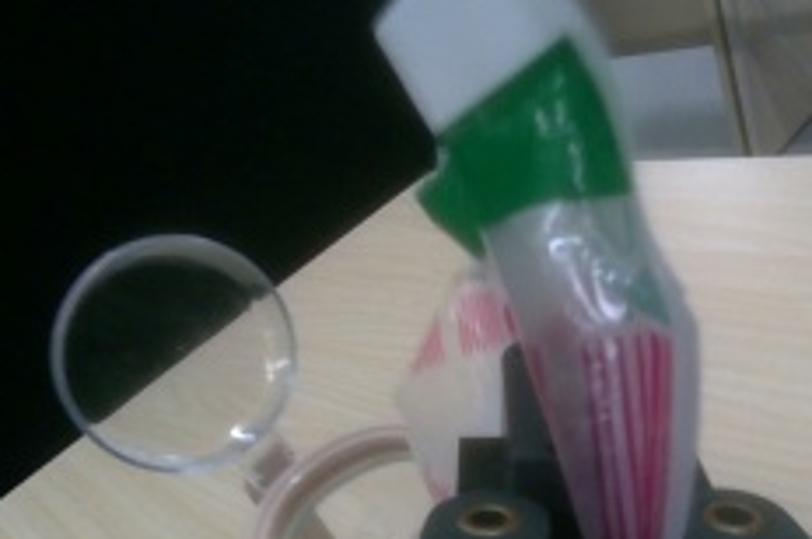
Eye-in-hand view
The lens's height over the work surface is 244 millimetres.
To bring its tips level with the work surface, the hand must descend 178 millimetres.
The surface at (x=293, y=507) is 88 millimetres above the work surface.
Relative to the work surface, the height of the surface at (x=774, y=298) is 0 millimetres.
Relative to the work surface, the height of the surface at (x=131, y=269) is 174 millimetres.
